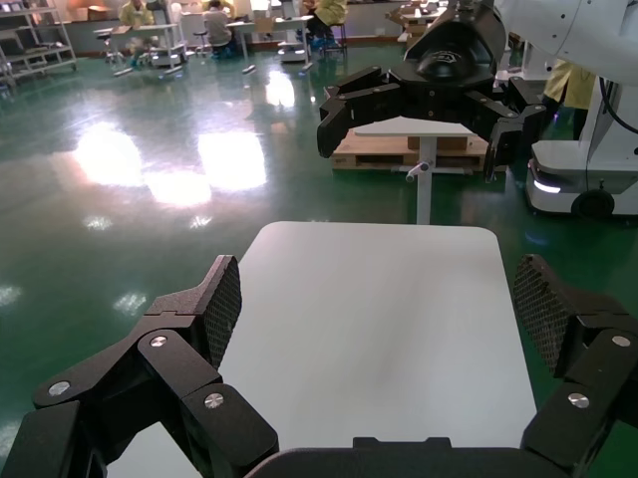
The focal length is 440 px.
depth gap the spot at pixel (606, 161) vs the spot at pixel (272, 309)	93 cm
camera depth of the spot at pixel (261, 283)	83 cm
the spot at pixel (444, 157) farther than the spot at pixel (631, 185) by	69 cm
the spot at pixel (249, 386) camera range	64 cm
camera-to-spot at pixel (335, 382) distance	64 cm
